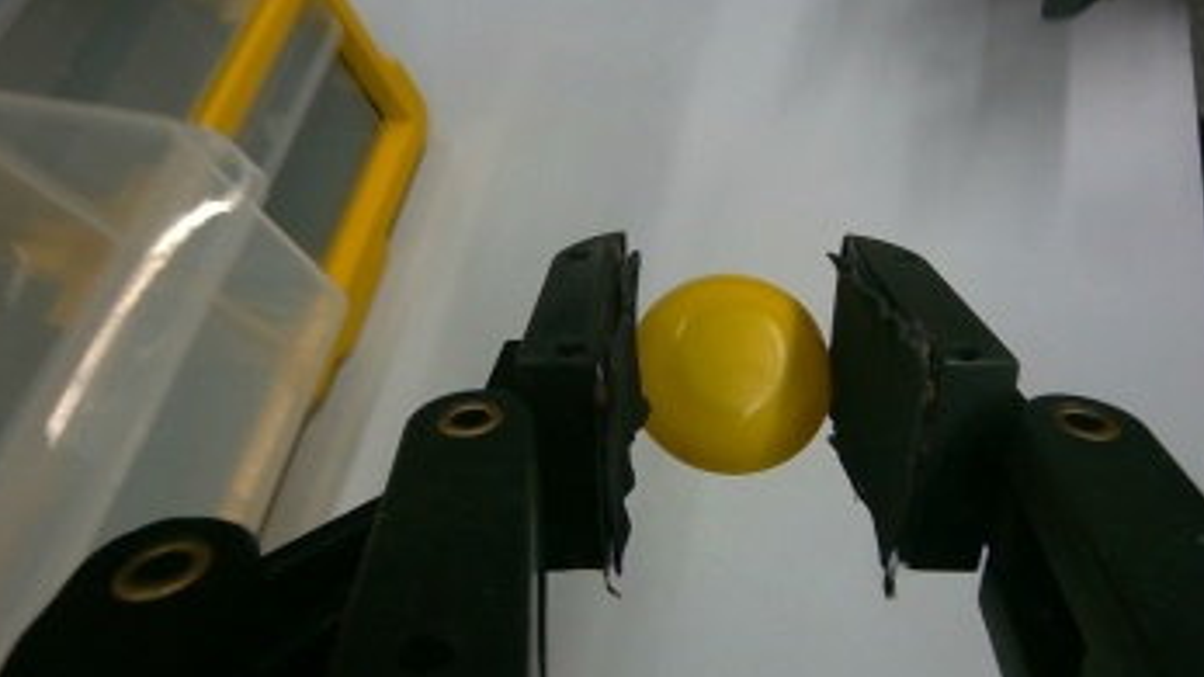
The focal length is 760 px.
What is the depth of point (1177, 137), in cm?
34.4
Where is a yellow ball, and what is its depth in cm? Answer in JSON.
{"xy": [730, 348], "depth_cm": 8.9}
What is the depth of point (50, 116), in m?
0.15
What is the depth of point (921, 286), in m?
0.08
